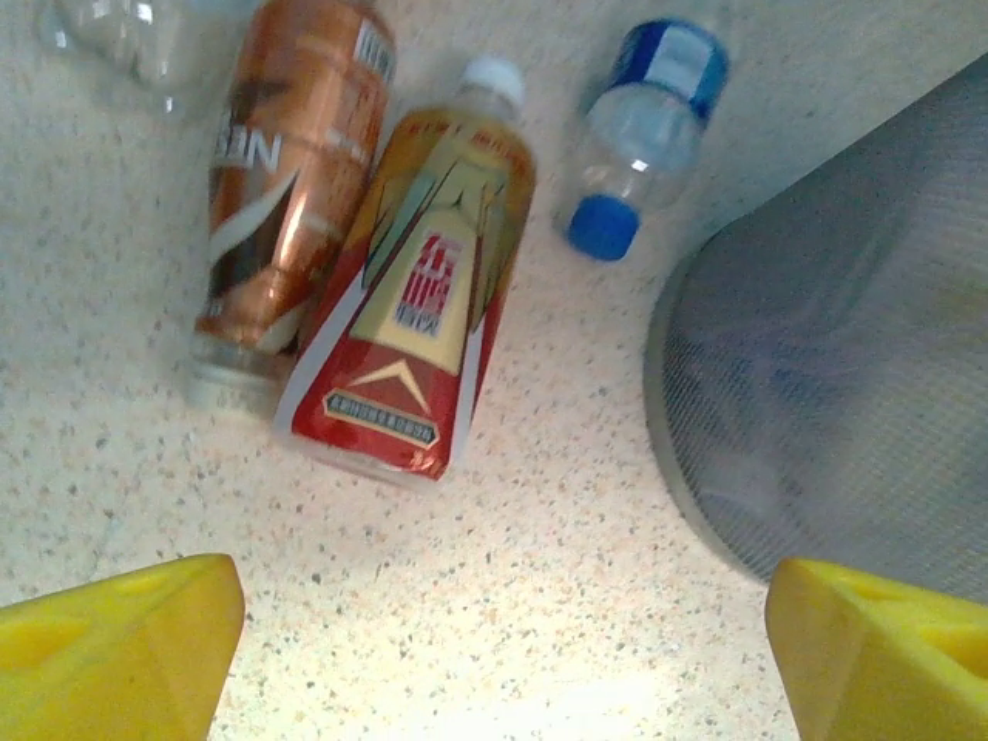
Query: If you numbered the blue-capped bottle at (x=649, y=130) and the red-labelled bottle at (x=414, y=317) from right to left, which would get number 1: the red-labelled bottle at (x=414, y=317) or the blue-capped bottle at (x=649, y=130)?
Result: the blue-capped bottle
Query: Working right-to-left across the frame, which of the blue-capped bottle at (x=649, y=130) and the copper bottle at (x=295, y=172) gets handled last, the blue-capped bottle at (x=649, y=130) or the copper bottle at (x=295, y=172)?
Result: the copper bottle
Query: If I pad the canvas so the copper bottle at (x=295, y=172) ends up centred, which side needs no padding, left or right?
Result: right
